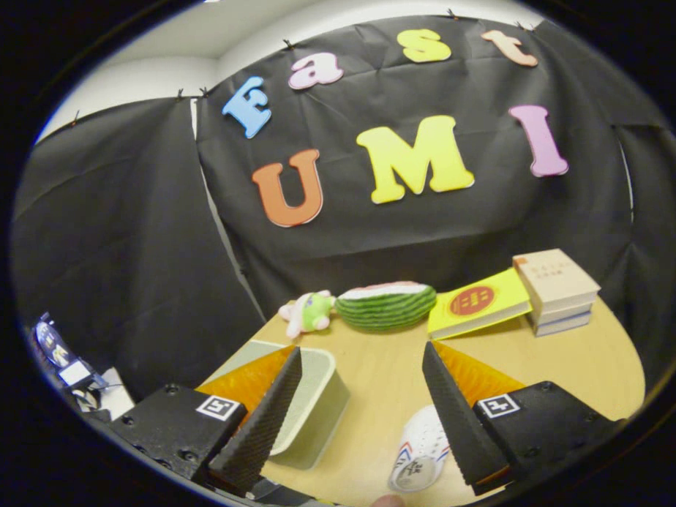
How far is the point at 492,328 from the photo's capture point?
49.2cm

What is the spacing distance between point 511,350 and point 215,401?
1.929ft

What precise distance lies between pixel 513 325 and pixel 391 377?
1.166 ft

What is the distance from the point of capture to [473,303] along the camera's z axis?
522 millimetres

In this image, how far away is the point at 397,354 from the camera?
53.6 centimetres

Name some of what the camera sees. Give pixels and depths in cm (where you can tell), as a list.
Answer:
- light wooden tabletop (545, 361)
- striped green watermelon-slice cushion (385, 304): 58.5 cm
- red round emblem (475, 303): 51.6 cm

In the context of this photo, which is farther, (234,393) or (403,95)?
(403,95)

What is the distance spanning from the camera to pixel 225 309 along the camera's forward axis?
1.039 metres

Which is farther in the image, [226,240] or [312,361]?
[226,240]

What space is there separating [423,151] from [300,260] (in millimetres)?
659

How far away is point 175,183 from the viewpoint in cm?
81.5

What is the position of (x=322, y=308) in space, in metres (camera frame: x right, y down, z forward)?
(-0.052, 0.198, 0.728)

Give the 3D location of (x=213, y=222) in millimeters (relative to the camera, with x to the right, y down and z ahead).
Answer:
(-593, -166, 1001)

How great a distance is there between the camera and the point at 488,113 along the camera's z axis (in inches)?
19.68

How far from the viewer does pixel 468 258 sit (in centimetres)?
71.7

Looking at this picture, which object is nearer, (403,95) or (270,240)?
(403,95)

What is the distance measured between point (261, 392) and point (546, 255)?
0.789 metres

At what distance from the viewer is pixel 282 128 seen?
30.98 inches
